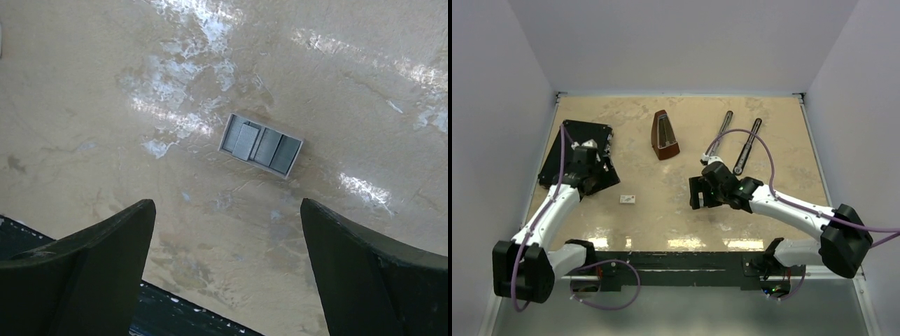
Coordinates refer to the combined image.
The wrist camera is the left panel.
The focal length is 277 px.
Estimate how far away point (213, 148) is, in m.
0.216
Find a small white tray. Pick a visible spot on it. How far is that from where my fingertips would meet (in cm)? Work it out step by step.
Where the fingertips would meet: pixel (227, 205), depth ≈ 14.9 cm
Small white tray: pixel (260, 146), depth ≈ 19.4 cm
Ahead = object depth − fingertip depth = 19.4 − 14.9 = 4.5 cm
Right of the fingertips ≈ 2.3 cm
Down from the fingertips ≈ -3.6 cm
Distance = √(ahead² + right² + down²) = √(4.5² + 2.3² + (-3.6)²) = 6.2 cm
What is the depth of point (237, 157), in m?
0.199
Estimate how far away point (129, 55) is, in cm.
21.0
